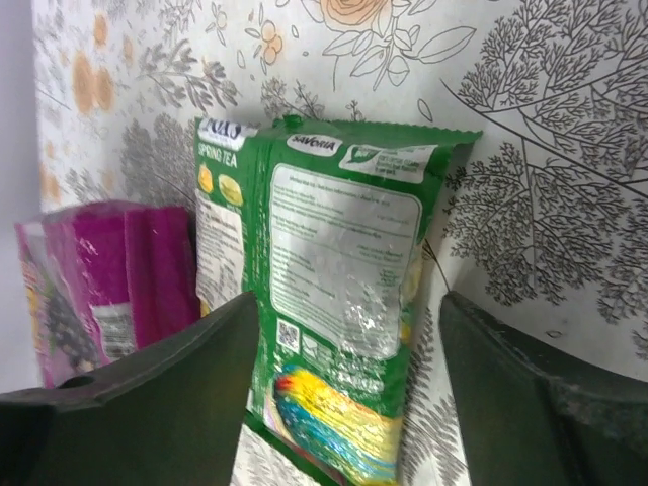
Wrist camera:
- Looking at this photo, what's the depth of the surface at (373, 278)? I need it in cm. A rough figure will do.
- 14 centimetres
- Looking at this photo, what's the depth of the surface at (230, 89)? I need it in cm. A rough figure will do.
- 22 centimetres
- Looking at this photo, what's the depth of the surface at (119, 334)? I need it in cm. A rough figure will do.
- 22 centimetres
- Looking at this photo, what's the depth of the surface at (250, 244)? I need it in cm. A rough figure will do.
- 18 centimetres
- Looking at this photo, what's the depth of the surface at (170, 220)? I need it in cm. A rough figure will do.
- 23 centimetres
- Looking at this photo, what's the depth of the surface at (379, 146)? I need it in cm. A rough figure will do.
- 13 centimetres
